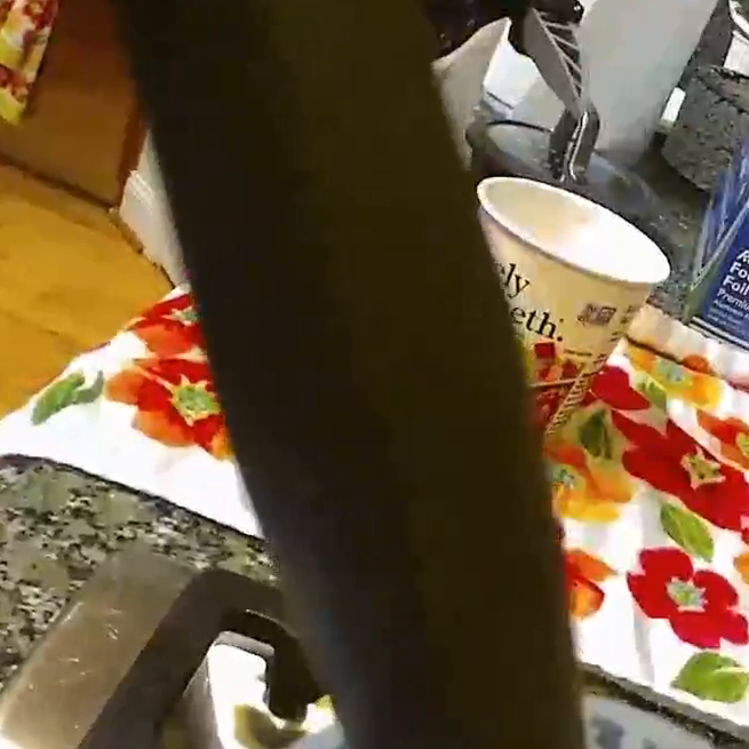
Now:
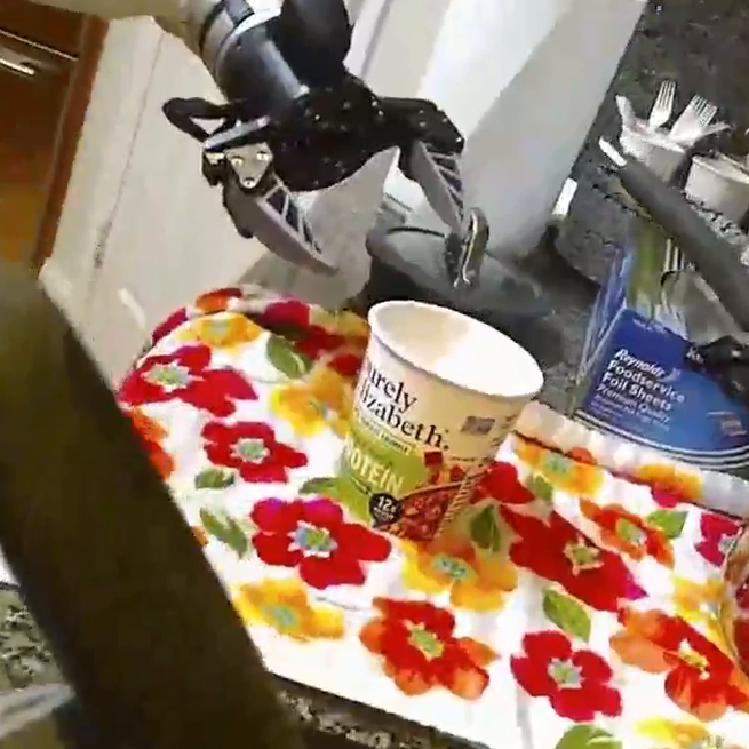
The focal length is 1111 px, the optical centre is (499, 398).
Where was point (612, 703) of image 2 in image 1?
[738, 630]
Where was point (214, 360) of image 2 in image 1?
hidden
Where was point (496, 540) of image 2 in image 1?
[608, 447]
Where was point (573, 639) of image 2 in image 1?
[694, 558]
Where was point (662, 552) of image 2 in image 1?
out of view
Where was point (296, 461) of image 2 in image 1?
hidden
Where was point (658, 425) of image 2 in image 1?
out of view
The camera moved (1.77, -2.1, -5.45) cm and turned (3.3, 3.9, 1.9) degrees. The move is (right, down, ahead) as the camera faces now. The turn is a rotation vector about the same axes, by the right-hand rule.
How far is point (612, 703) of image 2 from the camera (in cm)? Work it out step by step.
Same point in image 1: (738, 630)
Lens distortion: small
With the camera's turn undone = (738, 630) rotated by (-3.3, -3.9, -1.9) degrees = (671, 687)
Disparity in x = 671 - 612 = 59 px
Pixels from centre = 671 - 499 = 172 px
Depth = (focal length * move right - pixels from centre * move ahead) / disparity = (1111 * 1.77 - 172 * (-5.45)) / 59 = (1966.47 - (-937.4)) / 59 = 2903.87 / 59 = 49.2 cm
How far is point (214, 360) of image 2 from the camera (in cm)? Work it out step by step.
Same point in image 1: hidden, so can't triangulate
Depth ~ 63.2 cm
